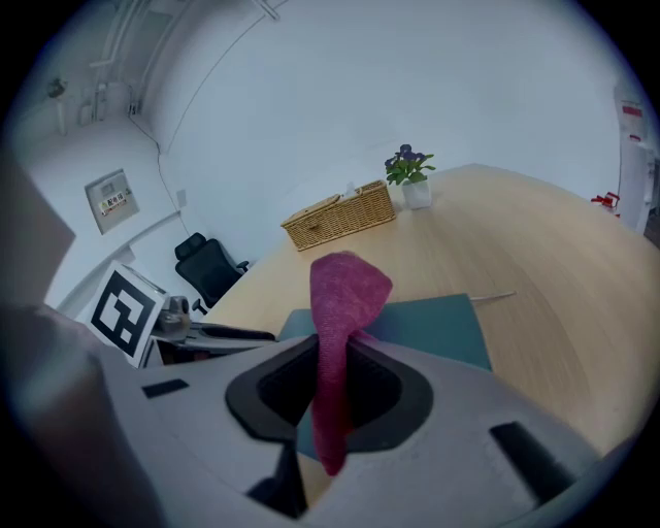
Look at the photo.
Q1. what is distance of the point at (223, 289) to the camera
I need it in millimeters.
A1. 1465

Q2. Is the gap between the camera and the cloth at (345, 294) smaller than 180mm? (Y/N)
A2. Y

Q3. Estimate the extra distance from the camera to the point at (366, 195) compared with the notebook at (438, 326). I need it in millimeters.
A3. 237

